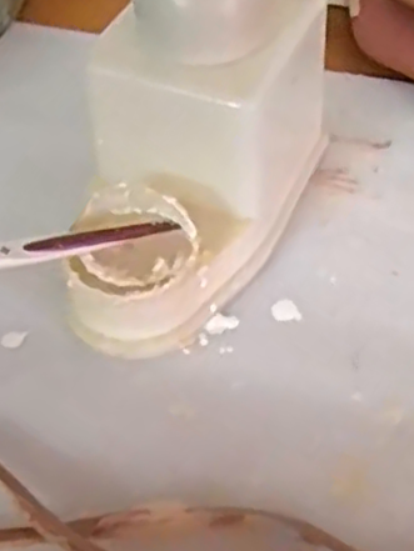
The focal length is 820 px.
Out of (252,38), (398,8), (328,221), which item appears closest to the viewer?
(252,38)

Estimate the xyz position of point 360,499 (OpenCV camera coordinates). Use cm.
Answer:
(6.9, 10.0, 37.2)

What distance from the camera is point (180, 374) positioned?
0.419 meters

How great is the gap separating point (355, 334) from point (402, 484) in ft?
0.275

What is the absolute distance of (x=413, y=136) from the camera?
0.519m

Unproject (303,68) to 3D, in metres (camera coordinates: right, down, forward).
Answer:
(0.050, -0.109, 0.424)

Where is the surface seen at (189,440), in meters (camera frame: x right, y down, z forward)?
(-0.008, 0.079, 0.400)

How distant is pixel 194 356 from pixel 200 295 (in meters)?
0.032

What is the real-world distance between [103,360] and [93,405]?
2.4 centimetres

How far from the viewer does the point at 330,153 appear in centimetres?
51.1

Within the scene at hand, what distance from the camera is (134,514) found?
0.367 m

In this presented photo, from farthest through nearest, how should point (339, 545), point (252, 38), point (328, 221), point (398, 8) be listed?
point (398, 8) → point (328, 221) → point (252, 38) → point (339, 545)

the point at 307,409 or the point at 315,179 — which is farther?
the point at 315,179

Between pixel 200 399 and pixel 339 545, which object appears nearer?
pixel 339 545

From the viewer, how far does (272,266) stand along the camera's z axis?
456mm

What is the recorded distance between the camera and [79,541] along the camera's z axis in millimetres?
353

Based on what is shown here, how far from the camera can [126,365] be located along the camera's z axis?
423 millimetres

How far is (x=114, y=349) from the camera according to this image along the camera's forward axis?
0.421m

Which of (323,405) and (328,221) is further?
(328,221)

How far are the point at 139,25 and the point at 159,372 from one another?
0.575 ft

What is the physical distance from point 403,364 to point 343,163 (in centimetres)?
14.8

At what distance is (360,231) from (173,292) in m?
0.128

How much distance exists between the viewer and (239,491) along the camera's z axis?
0.383m
